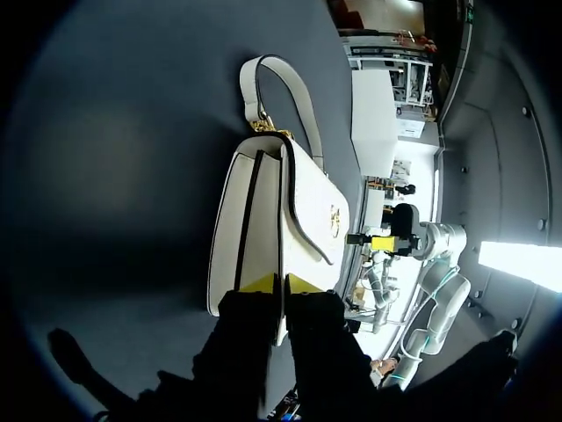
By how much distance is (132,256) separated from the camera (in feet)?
0.244

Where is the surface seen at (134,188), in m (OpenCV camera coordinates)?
(-0.075, -0.011, 0.073)

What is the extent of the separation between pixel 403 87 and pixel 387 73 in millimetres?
3350

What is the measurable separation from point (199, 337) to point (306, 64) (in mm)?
355

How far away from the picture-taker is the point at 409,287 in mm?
3769

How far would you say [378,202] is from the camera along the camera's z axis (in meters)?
1.521

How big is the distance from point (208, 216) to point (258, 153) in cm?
5.6

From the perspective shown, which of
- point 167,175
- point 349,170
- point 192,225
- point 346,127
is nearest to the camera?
point 167,175

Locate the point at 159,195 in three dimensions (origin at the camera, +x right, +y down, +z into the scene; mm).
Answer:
(-67, -8, 87)

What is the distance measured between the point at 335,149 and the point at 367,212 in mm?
1334

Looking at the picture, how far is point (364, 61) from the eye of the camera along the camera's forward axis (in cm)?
206.4

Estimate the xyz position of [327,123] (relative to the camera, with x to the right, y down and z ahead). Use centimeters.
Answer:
(8.5, -15.8, 30.9)

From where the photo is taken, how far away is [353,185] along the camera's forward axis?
64.1 centimetres

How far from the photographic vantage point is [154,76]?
0.065 m

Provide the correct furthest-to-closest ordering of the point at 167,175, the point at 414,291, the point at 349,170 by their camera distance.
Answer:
the point at 414,291 → the point at 349,170 → the point at 167,175

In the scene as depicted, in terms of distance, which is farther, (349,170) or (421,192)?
(421,192)

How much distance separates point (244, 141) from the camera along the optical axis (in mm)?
128

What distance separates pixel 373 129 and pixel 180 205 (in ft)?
1.886

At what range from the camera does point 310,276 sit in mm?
145

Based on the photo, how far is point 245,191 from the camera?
13.4 cm

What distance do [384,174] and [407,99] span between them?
144.56 inches

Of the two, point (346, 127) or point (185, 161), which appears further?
point (346, 127)

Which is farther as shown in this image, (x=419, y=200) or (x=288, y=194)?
(x=419, y=200)
